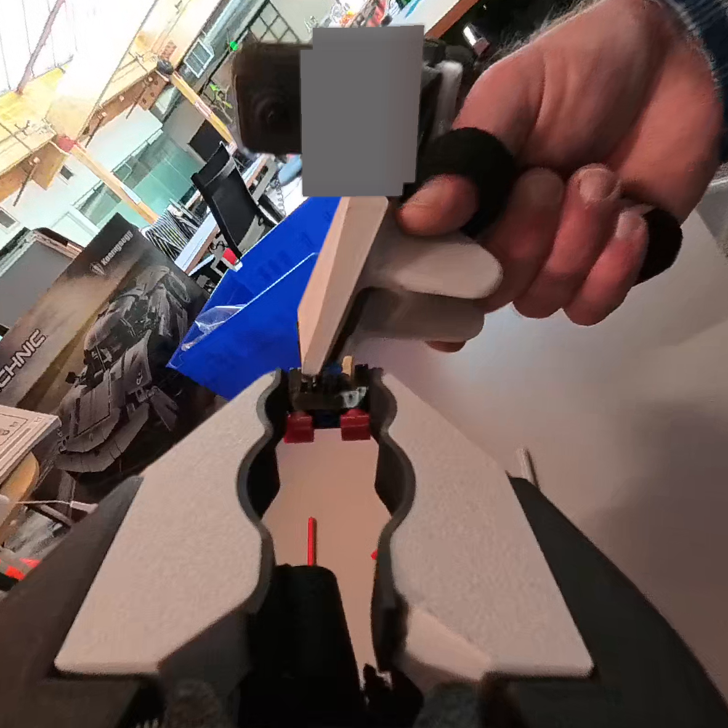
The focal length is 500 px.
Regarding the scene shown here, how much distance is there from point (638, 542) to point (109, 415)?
630 millimetres

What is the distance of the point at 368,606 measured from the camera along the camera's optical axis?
0.274m

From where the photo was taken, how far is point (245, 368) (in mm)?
592

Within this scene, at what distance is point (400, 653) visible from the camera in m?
0.068

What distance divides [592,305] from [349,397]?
116mm

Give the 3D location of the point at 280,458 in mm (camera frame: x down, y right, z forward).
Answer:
(94, -84, 472)

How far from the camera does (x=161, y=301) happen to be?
720 mm

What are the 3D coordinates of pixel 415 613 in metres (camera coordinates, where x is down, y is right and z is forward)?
(0.035, 0.007, 0.065)

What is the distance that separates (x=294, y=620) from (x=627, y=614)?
5.19 inches

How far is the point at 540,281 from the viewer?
0.201m

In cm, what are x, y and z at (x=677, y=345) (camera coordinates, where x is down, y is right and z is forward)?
(-0.7, 15.5, 26.6)

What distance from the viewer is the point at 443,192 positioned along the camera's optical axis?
0.171m

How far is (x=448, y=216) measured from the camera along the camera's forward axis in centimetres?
17.3

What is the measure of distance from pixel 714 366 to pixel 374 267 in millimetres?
178

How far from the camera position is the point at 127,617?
0.062m

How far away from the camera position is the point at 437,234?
0.582 feet
